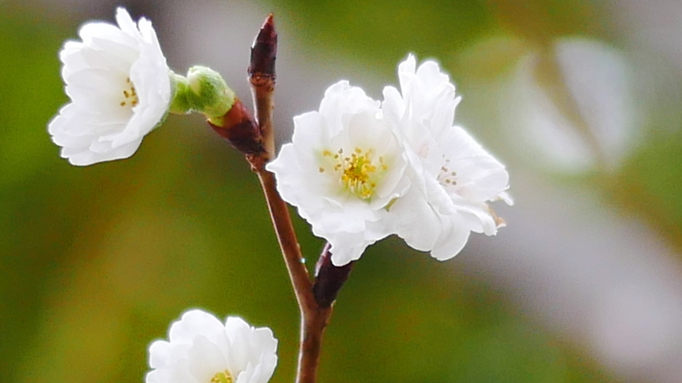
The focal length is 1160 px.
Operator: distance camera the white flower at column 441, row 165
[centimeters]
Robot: Depth: 17.0 centimeters.
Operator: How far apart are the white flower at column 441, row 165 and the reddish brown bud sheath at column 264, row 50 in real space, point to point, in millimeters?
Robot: That's roughly 30 millimeters.
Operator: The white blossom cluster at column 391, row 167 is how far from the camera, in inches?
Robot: 7.0 inches.
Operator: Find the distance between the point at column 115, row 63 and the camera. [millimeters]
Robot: Approximately 184 millimeters.
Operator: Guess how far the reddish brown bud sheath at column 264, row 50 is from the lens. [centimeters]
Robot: I'd estimate 16.6 centimeters.
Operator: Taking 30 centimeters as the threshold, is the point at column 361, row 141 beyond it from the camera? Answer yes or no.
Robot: No.
